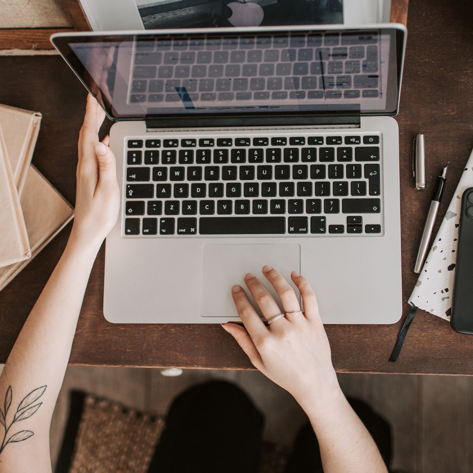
- the black keyboard at x=253, y=185 camera range: 565 mm.
- the silver fountain pen at x=430, y=221 distance from lens: 556 mm.
- distance camera to the silver laptop at x=250, y=166: 567 mm.
